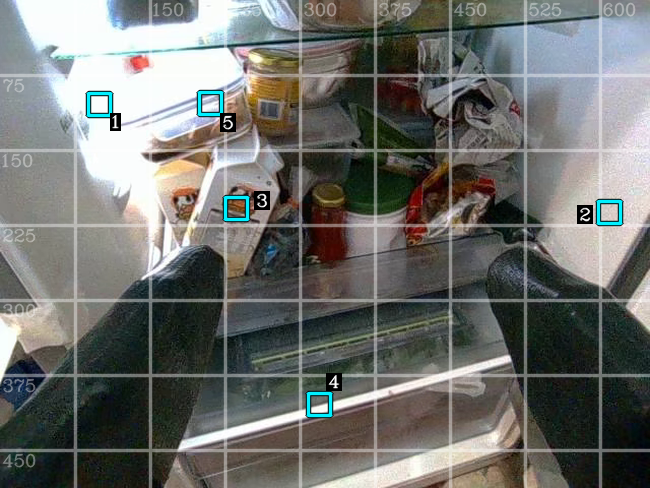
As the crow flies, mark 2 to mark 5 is 16.2 inches.
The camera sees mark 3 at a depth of 16.7 inches.
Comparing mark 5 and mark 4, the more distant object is mark 4.
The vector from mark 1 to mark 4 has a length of 15.3 inches.
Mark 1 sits 14.7 inches from the camera.
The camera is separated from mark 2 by 16.5 inches.
